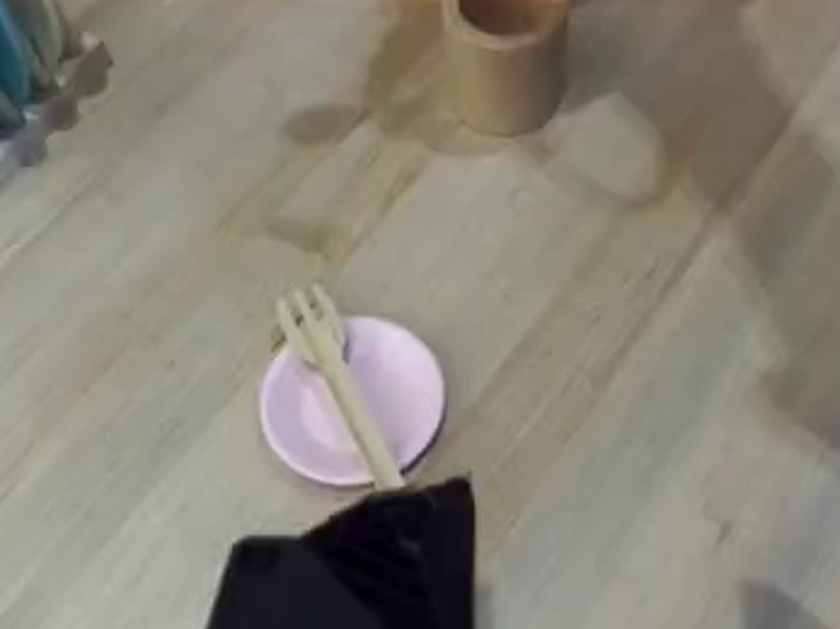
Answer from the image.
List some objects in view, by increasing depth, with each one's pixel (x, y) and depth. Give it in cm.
wooden fork: [308, 320], 38.6 cm
pink plate: [400, 381], 38.6 cm

